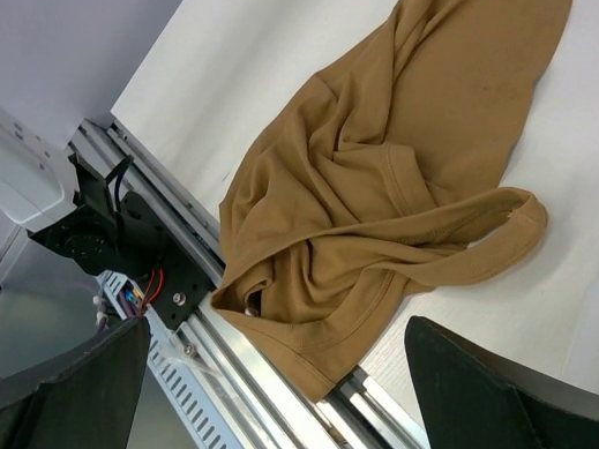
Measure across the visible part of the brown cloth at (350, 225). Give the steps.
Physical size: about 33.6 cm
Opposite edges: (236, 327), (557, 43)
Size in the image = sqrt((557 - 236)^2 + (327 - 43)^2) = 429 px
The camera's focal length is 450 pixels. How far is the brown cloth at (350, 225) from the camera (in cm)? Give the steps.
Distance = focal length * physical size / size in the image = 450 * 33.6 / 429 = 35.2 cm
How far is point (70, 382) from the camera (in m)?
0.095
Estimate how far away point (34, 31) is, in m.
0.587
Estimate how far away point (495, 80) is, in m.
0.354
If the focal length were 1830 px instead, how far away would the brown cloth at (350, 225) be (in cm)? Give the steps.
Distance = focal length * physical size / size in the image = 1830 * 33.6 / 429 = 143.3 cm
